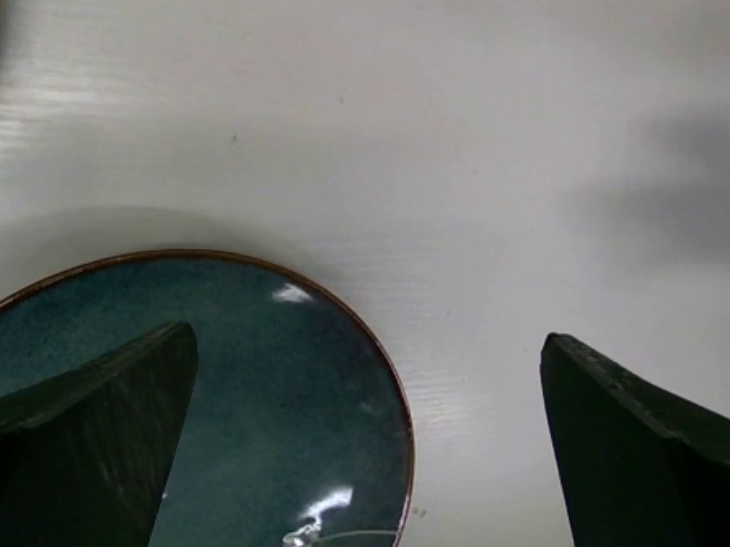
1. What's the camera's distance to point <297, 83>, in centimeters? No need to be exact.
Estimated at 27cm.
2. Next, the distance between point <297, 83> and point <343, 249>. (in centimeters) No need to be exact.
That's roughly 7cm.
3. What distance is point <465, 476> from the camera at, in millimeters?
344mm, roughly.
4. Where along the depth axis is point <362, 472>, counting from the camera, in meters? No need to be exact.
Depth: 0.30m.
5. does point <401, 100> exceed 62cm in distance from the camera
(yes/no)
No
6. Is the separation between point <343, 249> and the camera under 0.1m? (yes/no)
No
